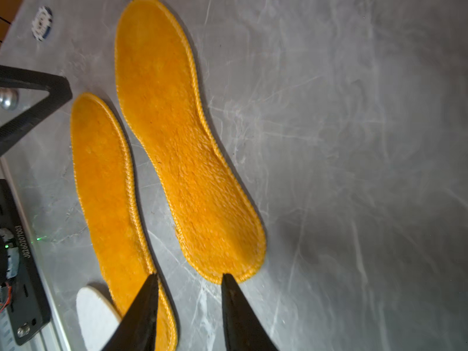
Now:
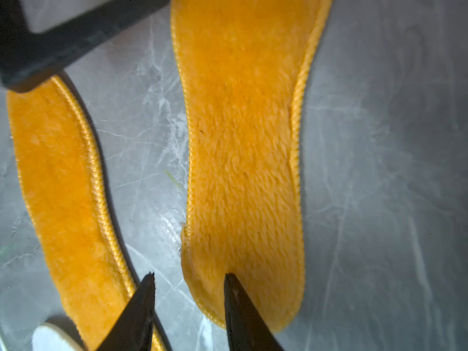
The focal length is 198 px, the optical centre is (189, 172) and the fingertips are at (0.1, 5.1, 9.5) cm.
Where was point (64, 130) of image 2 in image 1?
[109, 144]
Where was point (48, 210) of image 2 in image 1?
[94, 201]
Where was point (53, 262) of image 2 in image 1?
[96, 239]
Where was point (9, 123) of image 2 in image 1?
[70, 136]
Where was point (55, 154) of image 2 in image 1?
[101, 160]
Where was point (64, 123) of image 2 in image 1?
[109, 139]
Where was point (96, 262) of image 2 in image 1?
[126, 240]
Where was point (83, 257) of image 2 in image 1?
[117, 236]
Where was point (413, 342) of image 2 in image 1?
[353, 314]
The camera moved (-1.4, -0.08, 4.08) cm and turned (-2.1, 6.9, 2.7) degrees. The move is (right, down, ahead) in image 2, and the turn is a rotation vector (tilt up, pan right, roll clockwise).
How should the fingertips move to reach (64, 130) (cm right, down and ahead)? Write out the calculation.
Match in image 1: (109, 144)
Lens distortion: small, but non-square pixels can throw off triangulation
Estimated depth ≈ 13.7 cm
Right of the camera ≈ -8.7 cm
Down from the camera ≈ -2.7 cm
Offset = (right, down, depth) - fingertips = (-8.7, -2.7, 13.7) - (0.1, 5.1, 9.5) = (-8.8, -7.8, 4.2) cm
Between the fingers? no
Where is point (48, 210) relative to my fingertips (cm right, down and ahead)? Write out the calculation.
Match in image 1: (94, 201)
Lens distortion: small
With the camera's turn undone = (94, 201) rotated by (2.1, -6.9, -2.7) degrees = (65, 201)
Parallax in x = 65 - 48 = 17 px
Pixels from centre = 65 - 189 = -124 px
Depth = (focal length · move right - pixels from centre · move ahead) / parallax = (198 · (-1.4) - (-124) · 4.08) / 17 = (-277.2 - (-505.92)) / 17 = 228.72 / 17 = 13.5 cm
Right of the camera ≈ -9.6 cm
Down from the camera ≈ 2.4 cm
Offset = (right, down, depth) - fingertips = (-9.6, 2.4, 13.5) - (0.1, 5.1, 9.5) = (-9.7, -2.7, 4.0) cm
Between the fingers? no
